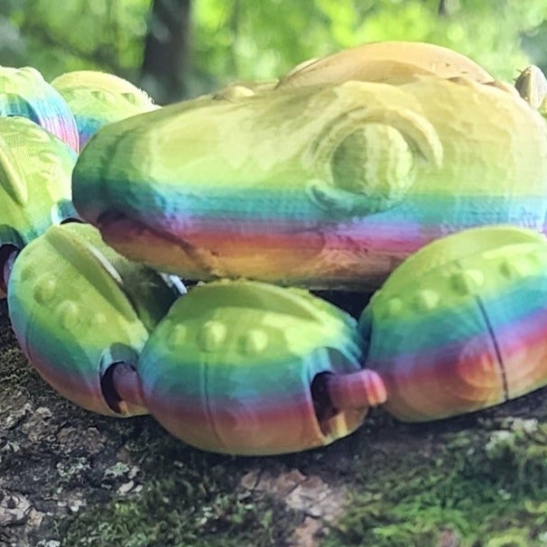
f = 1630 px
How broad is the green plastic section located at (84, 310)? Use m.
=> Approx. 0.024 m
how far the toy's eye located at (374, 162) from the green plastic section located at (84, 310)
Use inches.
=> Approx. 1.8 in
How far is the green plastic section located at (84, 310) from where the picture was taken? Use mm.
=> Approx. 232 mm
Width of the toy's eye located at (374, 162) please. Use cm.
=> Approx. 1.1 cm
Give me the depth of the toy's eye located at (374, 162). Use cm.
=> Approx. 21.9 cm
